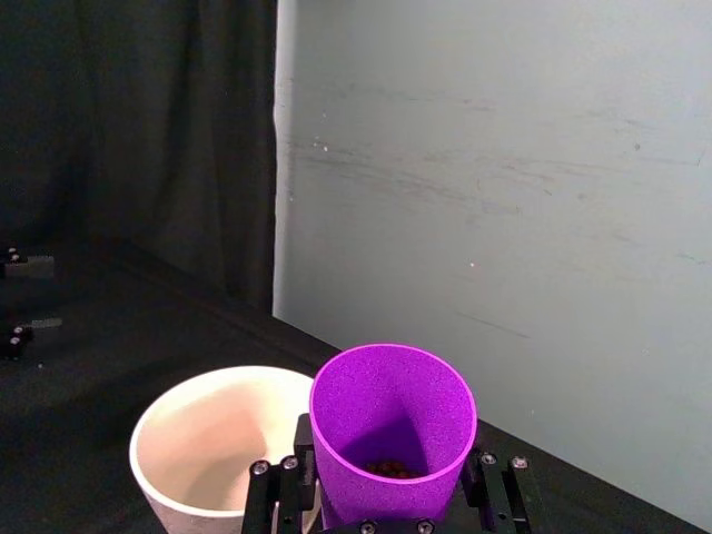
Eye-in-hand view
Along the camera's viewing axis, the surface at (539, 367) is 70.2 centimeters out.
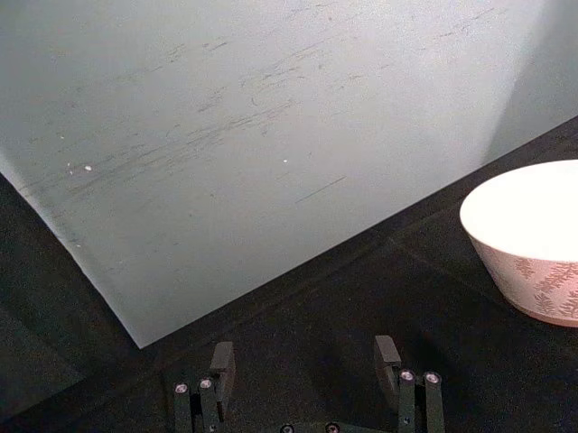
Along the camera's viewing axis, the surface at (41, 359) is 56.3 centimeters out.
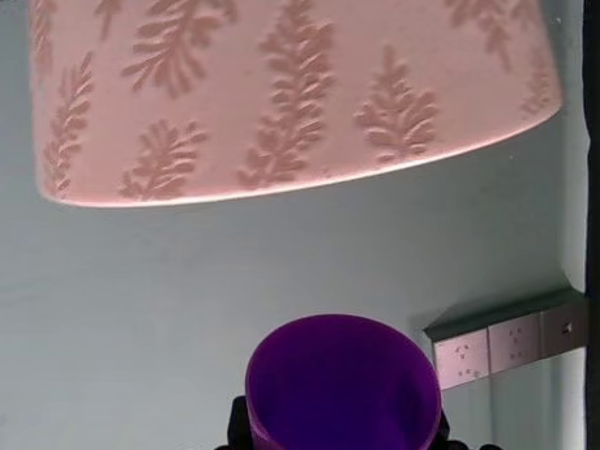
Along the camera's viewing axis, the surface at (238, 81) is 7.1 centimeters out.
